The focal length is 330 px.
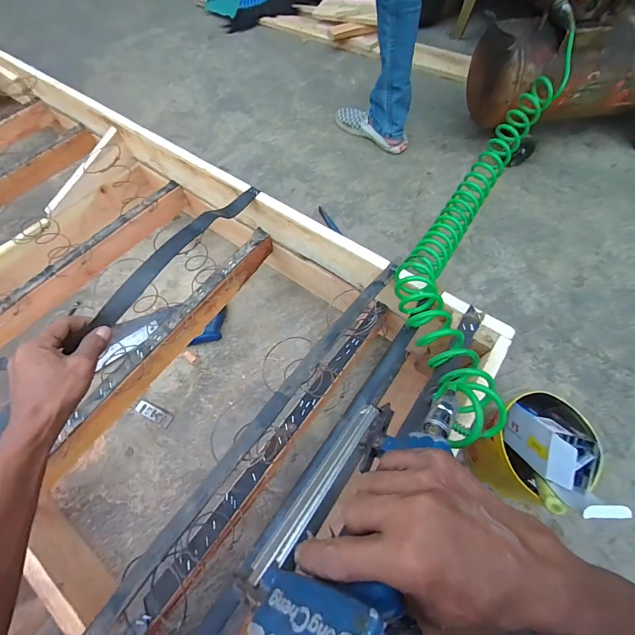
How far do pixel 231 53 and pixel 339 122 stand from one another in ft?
2.167

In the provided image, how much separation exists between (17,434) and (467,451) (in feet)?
2.059

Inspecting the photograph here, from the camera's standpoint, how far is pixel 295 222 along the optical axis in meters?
0.602

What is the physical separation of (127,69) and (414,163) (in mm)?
1229

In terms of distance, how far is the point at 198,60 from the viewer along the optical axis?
130.4cm

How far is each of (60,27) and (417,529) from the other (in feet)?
7.446

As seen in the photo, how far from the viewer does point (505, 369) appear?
2.356ft

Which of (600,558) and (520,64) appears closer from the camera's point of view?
(600,558)

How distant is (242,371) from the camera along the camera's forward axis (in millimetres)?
723

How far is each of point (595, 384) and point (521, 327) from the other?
0.181 metres

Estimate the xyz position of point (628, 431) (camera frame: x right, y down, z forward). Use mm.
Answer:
(622, 227, 651)

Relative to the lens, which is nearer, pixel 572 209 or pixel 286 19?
pixel 572 209

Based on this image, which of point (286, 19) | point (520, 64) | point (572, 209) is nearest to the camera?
point (520, 64)

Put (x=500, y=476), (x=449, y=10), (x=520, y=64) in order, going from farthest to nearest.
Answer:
(x=449, y=10) → (x=520, y=64) → (x=500, y=476)

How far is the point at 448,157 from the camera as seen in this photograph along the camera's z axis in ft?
3.113

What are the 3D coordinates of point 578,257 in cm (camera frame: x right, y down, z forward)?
(67.0, -15.5, 81.5)

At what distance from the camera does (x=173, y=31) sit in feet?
4.604

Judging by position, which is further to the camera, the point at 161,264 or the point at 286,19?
the point at 286,19

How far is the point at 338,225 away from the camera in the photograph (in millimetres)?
880

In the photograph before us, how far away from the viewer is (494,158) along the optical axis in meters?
0.636

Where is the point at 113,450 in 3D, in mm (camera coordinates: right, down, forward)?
(-382, 248, 663)

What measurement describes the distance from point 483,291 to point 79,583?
89.0 centimetres

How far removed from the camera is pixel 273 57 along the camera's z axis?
50.26 inches
